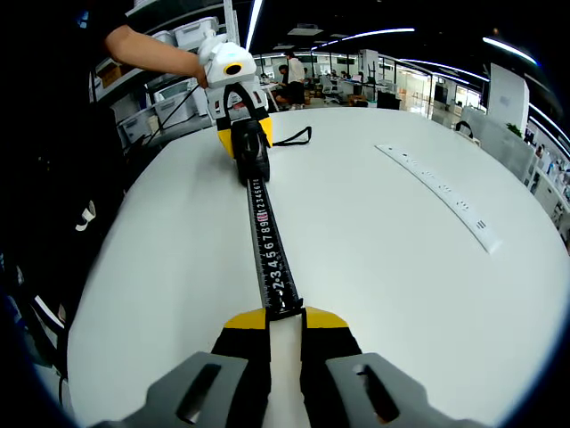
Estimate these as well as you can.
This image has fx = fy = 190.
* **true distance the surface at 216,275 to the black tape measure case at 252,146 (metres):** 0.16
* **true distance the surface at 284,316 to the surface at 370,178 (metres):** 0.22
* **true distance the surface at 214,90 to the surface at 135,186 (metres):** 0.30
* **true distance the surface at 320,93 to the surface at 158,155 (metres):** 5.30
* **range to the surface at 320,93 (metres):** 4.37
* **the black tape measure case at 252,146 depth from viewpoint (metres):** 0.23
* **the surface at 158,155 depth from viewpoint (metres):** 0.48
